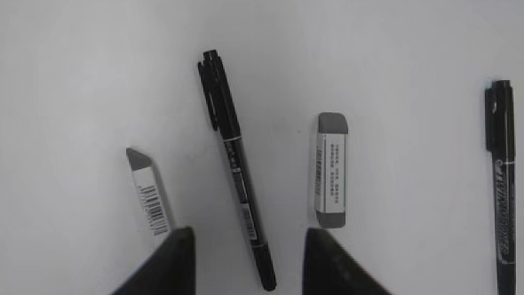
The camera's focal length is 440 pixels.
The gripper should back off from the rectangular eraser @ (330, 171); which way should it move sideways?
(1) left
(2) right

1

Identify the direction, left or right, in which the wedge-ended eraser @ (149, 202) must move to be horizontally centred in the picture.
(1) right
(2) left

1

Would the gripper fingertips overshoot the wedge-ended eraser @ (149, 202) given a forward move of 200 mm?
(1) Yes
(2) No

1

